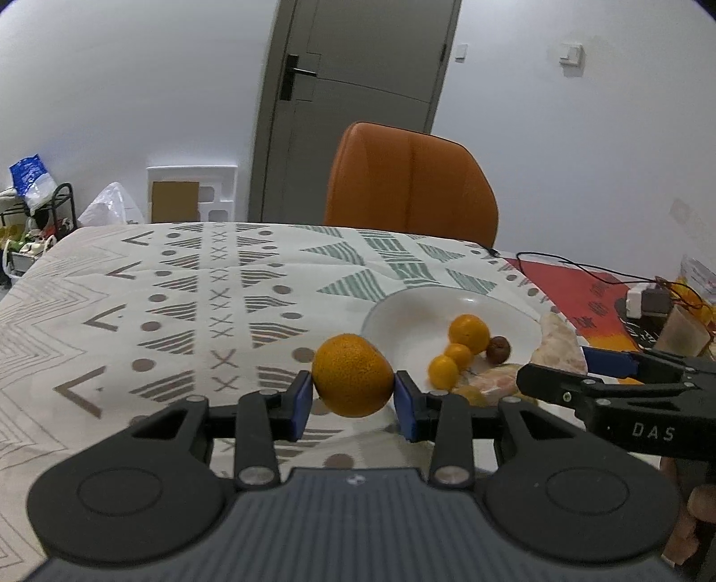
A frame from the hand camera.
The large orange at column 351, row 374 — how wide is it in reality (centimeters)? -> 3.3 cm
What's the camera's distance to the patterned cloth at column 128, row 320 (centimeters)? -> 23.9 cm
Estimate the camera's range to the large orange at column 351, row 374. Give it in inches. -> 5.4 in
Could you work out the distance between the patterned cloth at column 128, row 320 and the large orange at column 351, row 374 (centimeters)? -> 22.0 cm
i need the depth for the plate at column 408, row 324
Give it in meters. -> 0.286 m
